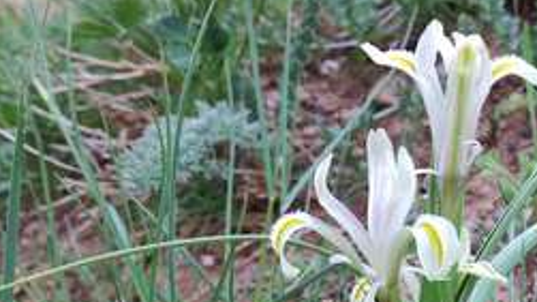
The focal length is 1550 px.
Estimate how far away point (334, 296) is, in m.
0.532
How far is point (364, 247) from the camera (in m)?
0.405
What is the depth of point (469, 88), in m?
0.406
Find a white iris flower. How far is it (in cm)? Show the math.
Pixel: (379, 228)
Opposite edges: (281, 217), (493, 270)
Apparent span = sqrt((493 - 281)**2 + (270 - 217)**2) = 219 px
True span ~ 5.6 cm
Depth = focal length * true span / apparent span = 1550 * 5.6 / 219 = 39.6 cm
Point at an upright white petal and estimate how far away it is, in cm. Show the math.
Pixel: (339, 208)
Opposite edges: (317, 165), (369, 258)
Apparent span = sqrt((369 - 317)**2 + (258 - 165)**2) = 107 px
True span ~ 2.7 cm
Depth = focal length * true span / apparent span = 1550 * 2.7 / 107 = 39.1 cm
